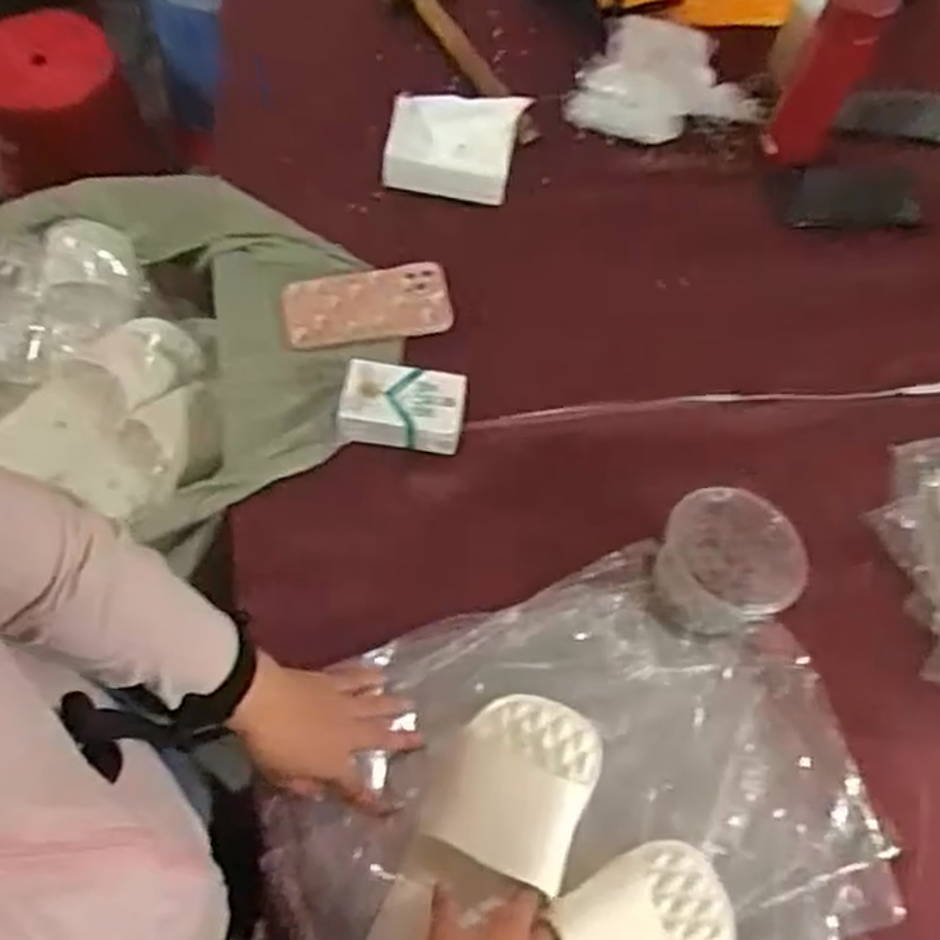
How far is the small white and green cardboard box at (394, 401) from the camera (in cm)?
85.3
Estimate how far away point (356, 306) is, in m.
0.907
